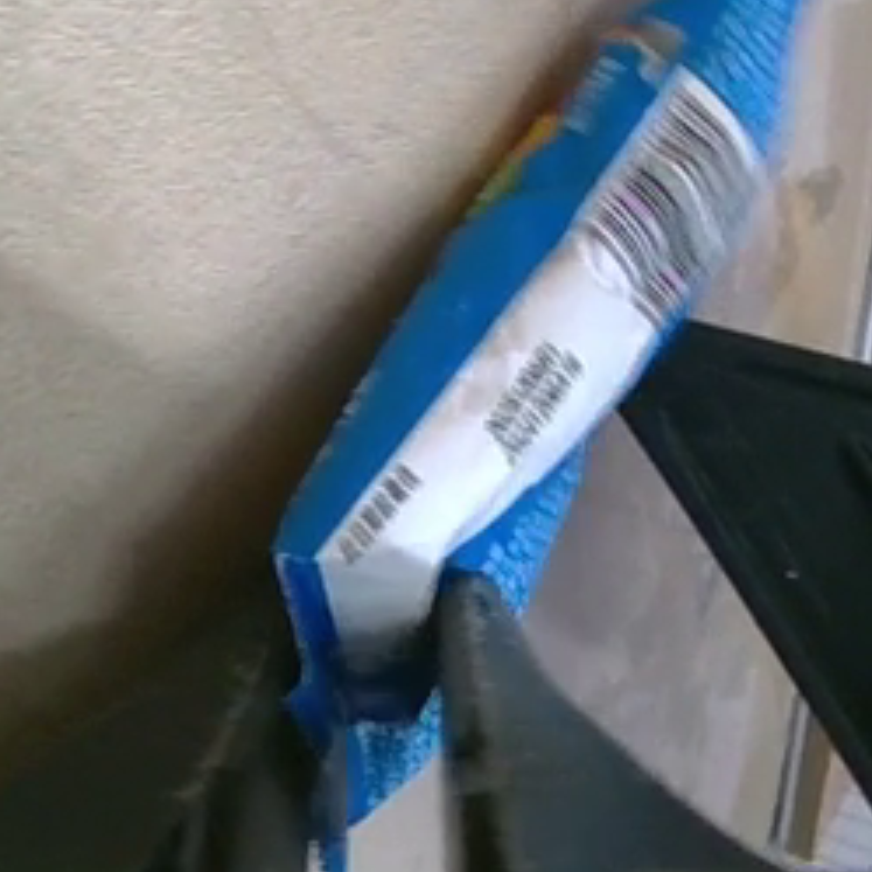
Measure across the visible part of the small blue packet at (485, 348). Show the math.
Actual span ≈ 2.4 cm
Endpoints: (410, 305), (601, 416)
Span in pixels = √((601 − 410)² + (416 − 305)²) = 221 px
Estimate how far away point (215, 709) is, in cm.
10.0
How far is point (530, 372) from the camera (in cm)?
14.1
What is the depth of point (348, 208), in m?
0.14
